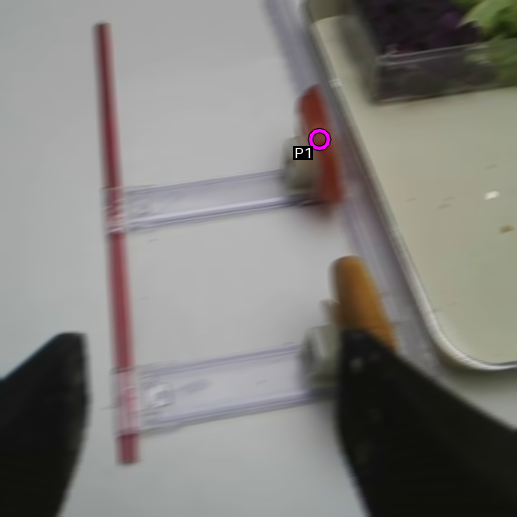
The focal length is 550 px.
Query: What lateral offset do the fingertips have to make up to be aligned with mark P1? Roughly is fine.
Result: right 7 centimetres
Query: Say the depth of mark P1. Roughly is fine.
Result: 36 centimetres
